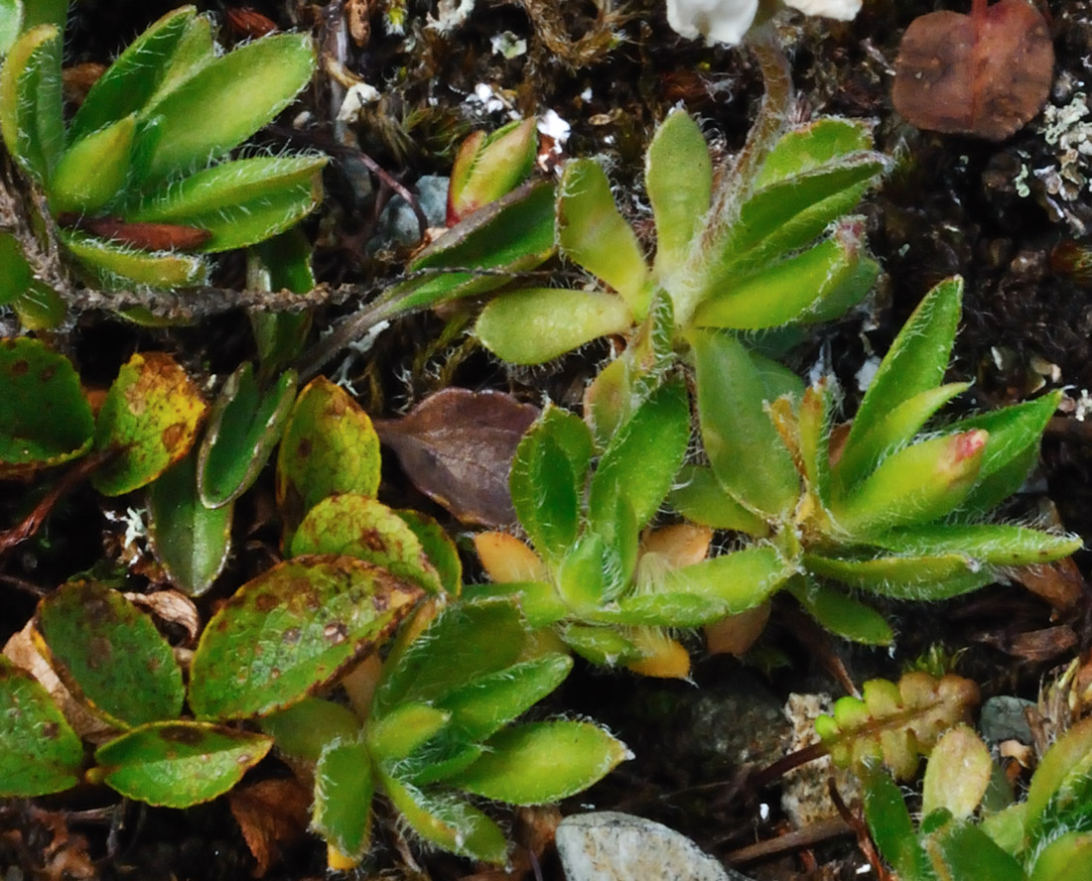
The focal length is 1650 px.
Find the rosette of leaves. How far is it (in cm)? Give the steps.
Position in the image: (706, 240)
Edge pixels: (479, 318), (880, 175)
Span in the image = sqrt((880 - 479)^2 + (318 - 175)^2) = 426 px
Physical span: about 2.2 cm
Depth = focal length * physical span / span in the image = 1650 * 2.2 / 426 = 8.5 cm
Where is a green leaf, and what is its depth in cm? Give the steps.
Position in the image: (293, 634)
Edge pixels: (190, 693), (393, 577)
Span in the image = sqrt((393 - 190)^2 + (693 - 577)^2) = 234 px
Physical span: about 1.1 cm
Depth = focal length * physical span / span in the image = 1650 * 1.1 / 234 = 7.8 cm
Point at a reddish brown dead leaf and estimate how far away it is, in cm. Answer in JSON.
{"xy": [462, 449], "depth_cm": 9.0}
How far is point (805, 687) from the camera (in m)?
0.092
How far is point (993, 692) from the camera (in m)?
0.093
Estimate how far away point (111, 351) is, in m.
0.091
